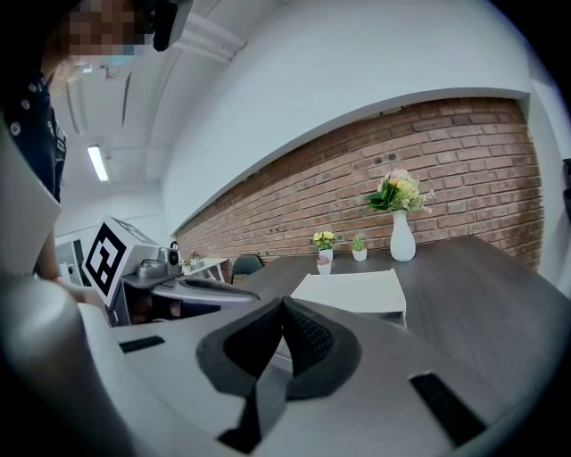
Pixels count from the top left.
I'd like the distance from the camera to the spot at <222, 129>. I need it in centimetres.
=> 92.7
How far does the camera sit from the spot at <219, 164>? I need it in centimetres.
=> 103.3
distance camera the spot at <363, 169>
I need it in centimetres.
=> 60.3
